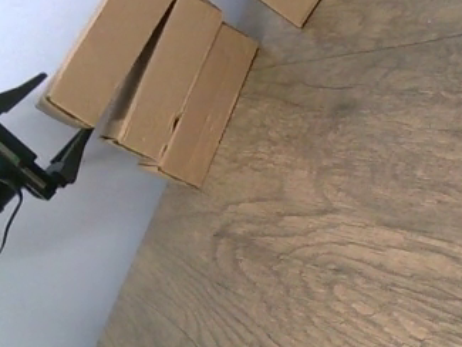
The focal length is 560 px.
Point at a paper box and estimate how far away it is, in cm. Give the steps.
Location: (148, 113)
Edge pixels: (129, 149), (204, 0)
Apparent size = sqrt((204 - 129)^2 + (149 - 0)^2) = 167 px
Real size ≈ 17.8 cm
Depth = focal length * real size / apparent size = 560 * 17.8 / 167 = 59.7 cm
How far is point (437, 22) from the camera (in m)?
0.389
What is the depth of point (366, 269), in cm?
35.8
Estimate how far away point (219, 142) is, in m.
0.632
